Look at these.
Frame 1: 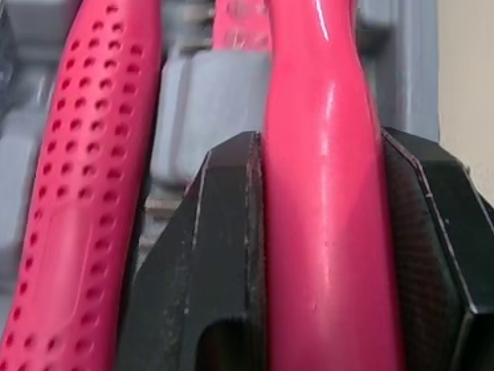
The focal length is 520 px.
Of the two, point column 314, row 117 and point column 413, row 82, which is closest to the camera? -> point column 314, row 117
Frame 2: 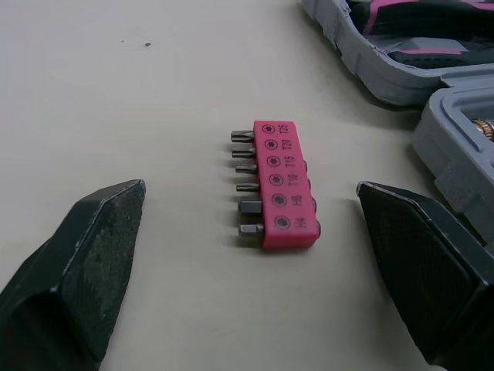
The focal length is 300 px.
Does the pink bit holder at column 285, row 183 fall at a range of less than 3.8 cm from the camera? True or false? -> False
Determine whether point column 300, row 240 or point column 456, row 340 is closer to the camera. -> point column 456, row 340
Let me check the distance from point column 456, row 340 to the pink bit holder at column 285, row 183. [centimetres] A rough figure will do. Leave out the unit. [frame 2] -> 6
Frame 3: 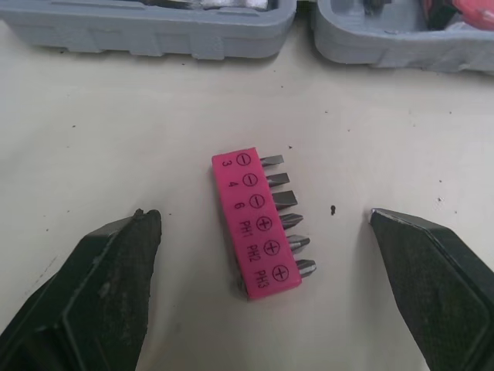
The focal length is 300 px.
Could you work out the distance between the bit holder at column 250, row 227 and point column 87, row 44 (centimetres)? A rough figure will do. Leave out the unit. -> 10
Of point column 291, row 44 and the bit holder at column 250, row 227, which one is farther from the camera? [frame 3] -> point column 291, row 44
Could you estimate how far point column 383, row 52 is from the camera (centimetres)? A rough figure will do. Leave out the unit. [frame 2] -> 12
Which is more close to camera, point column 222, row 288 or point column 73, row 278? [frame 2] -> point column 73, row 278
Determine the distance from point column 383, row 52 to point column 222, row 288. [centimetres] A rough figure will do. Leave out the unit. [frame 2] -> 11
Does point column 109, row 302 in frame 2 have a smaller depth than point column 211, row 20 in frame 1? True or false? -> True
